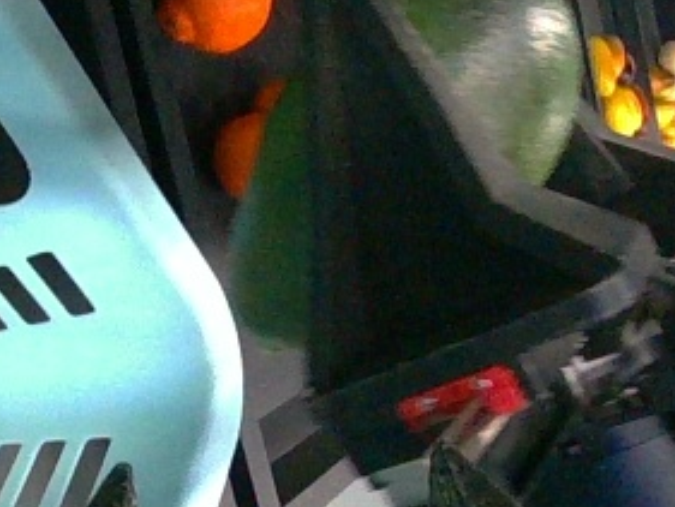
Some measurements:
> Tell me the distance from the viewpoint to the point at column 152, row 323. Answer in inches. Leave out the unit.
9.4
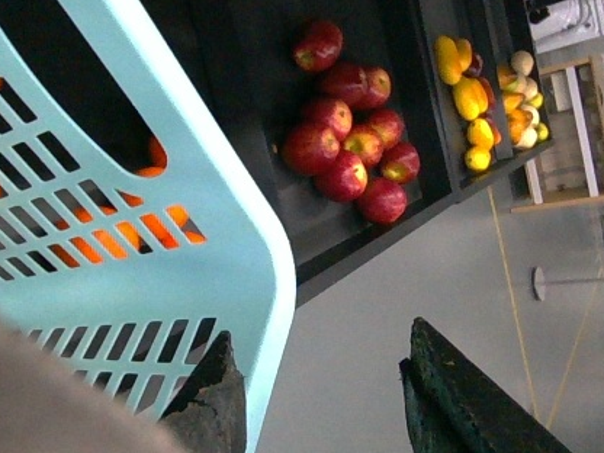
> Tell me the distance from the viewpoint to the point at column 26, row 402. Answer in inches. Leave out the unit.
4.0
